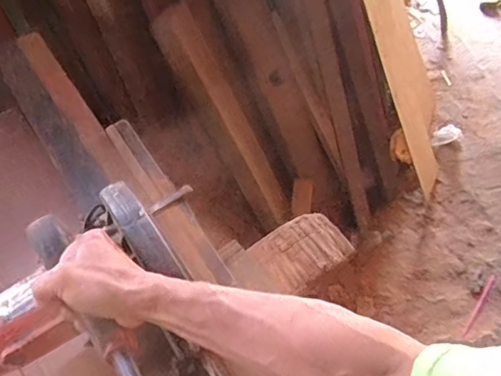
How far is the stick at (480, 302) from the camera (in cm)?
151.6
